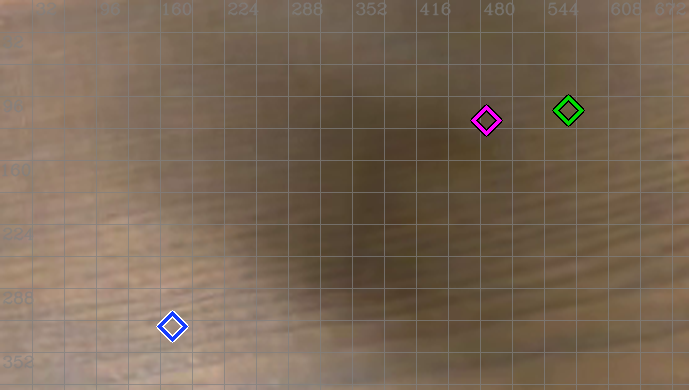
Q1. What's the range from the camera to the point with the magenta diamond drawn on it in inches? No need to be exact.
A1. 12 in

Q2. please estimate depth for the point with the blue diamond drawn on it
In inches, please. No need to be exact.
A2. 11 in

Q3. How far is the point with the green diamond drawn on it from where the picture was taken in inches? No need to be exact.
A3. 12 in

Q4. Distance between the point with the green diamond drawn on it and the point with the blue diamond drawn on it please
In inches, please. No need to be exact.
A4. 7 in

